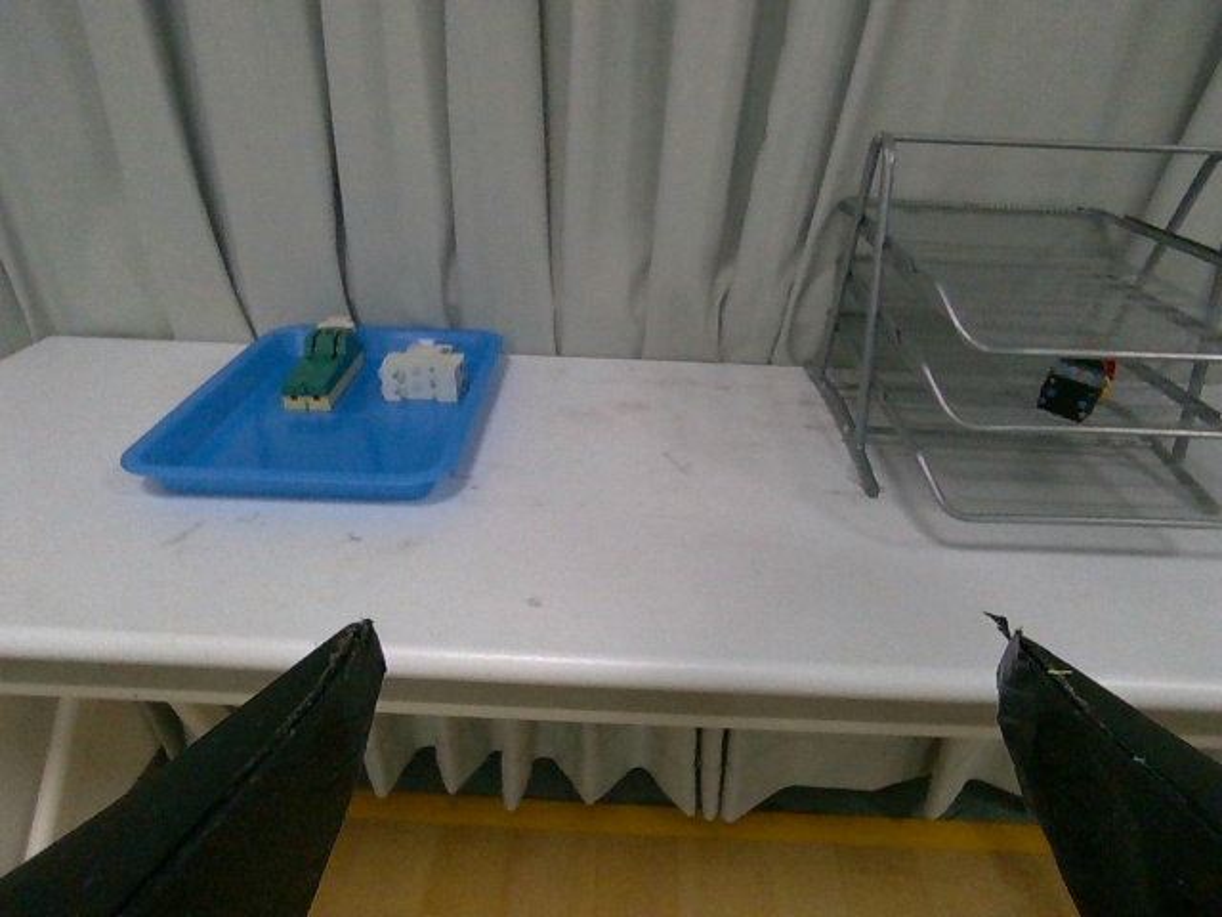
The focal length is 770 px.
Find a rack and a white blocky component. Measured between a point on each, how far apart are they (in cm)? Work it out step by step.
Rack: at (957, 323), depth ≈ 48.0 cm
White blocky component: at (426, 371), depth ≈ 73.3 cm
Difference across the image ≈ 39.6 cm
Depth difference = 73.3 - 48.0 = 25.3 cm
Distance = √(difference across the image² + depth difference²) = √(39.6² + 25.3²) = 47.0 cm
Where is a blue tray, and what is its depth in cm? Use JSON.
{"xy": [231, 440], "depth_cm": 67.2}
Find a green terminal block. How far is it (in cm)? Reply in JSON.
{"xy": [333, 362], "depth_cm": 74.9}
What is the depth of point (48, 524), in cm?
55.8
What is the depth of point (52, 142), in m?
0.731
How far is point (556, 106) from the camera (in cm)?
70.7
